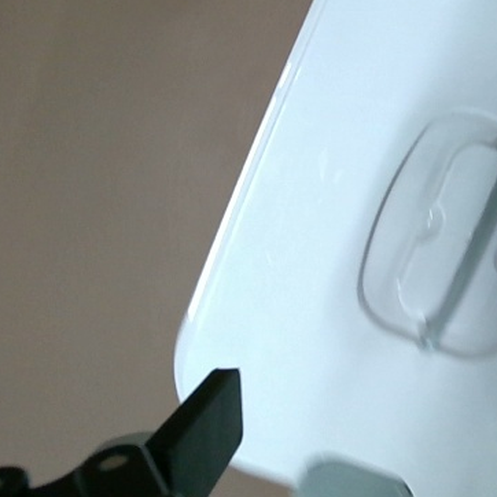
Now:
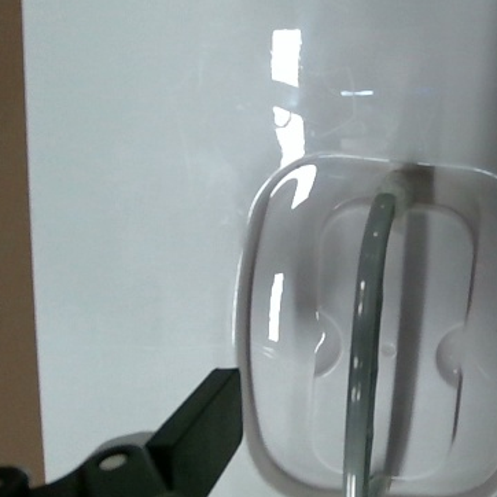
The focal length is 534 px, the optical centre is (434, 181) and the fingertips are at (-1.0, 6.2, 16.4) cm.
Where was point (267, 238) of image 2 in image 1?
[419, 146]
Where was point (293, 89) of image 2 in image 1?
[469, 69]
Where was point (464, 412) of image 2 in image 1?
out of view
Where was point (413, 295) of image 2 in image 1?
[494, 210]
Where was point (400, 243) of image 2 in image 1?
out of view
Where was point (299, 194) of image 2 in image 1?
[448, 128]
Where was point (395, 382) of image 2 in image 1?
[463, 260]
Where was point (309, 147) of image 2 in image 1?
[465, 103]
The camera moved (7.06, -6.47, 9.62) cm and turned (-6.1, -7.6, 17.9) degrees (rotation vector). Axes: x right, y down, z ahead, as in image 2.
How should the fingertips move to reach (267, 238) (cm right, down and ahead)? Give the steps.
In image 1: (419, 146)
Lens distortion: small
Corrected for the turn = (419, 146) rotated by (6.1, 7.6, -17.9) degrees = (470, 84)
Disparity in x = 470 − 267 = 203 px
Pixels from centre = 470 − 434 = 36 px
Depth = (focal length × move right − pixels from centre × move ahead) / disparity = (534 × 7.06 − 36 × 9.62) / 203 = (3770.04 − 346.32) / 203 = 3423.72 / 203 = 16.9 cm
Right of the camera = (x − centre x) × depth / focal length = (267 − 434) × 16.9 / 534 = -5.3 cm
Down from the camera = (y − centre y) × depth / focal length = (238 − 181) × 16.9 / 534 = 1.8 cm
From the fingertips = (right, down, depth) − fingertips = (-5.3, 1.8, 16.9) − (-1.0, 6.2, 16.4) = (-4.3, -4.4, 0.5) cm
Would closing now pinch that exact spot? no
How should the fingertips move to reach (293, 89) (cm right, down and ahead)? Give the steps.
In image 1: (469, 69)
Lens distortion: small
Corrected for the turn = (469, 69) rotated by (6.1, 7.6, -17.9) degrees = (495, -10)
Disparity in x = 495 − 293 = 202 px
Pixels from centre = 495 − 434 = 61 px
Depth = (focal length × move right − pixels from centre × move ahead) / disparity = (534 × 7.06 − 61 × 9.62) / 202 = (3770.04 − 586.82) / 202 = 3183.22 / 202 = 15.8 cm
Right of the camera = (x − centre x) × depth / focal length = (293 − 434) × 15.8 / 534 = -4.2 cm
Down from the camera = (y − centre y) × depth / focal length = (89 − 181) × 15.8 / 534 = -2.7 cm
From the fingertips = (right, down, depth) − fingertips = (-4.2, -2.7, 15.8) − (-1.0, 6.2, 16.4) = (-3.2, -8.9, -0.6) cm
Would closing now pinch that exact spot? no
